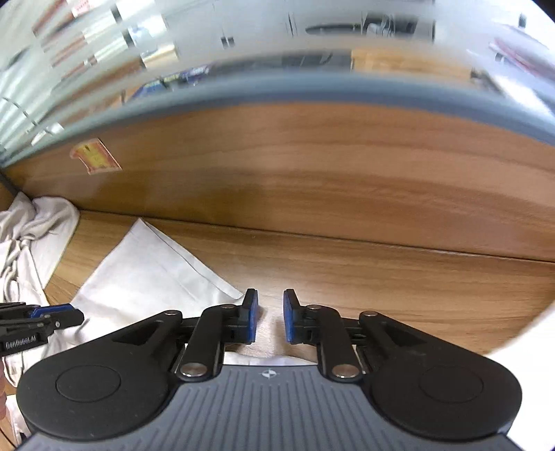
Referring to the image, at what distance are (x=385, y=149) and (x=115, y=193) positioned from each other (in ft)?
0.903

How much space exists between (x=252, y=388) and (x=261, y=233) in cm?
19.8

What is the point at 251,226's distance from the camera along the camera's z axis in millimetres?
248

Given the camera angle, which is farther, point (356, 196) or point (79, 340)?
point (79, 340)

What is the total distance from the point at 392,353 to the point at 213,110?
0.146m

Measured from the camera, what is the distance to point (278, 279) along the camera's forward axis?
22.3cm

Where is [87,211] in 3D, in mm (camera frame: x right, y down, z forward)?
(-289, -32, 337)

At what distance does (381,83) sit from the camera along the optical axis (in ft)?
0.347

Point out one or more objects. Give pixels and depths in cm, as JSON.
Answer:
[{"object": "upright wooden panel", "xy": [312, 167], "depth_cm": 15.7}]

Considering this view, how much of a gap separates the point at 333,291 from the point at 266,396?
0.166m

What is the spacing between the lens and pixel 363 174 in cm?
14.9

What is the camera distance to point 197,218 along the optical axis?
26.3 centimetres

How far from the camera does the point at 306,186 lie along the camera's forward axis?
0.175 metres

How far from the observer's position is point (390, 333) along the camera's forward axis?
0.259ft

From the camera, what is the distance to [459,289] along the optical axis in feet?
0.586

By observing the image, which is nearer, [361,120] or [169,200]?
[361,120]

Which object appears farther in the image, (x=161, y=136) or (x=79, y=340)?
(x=79, y=340)

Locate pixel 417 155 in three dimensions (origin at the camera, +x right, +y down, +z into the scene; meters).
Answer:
(0.079, -0.041, 0.122)
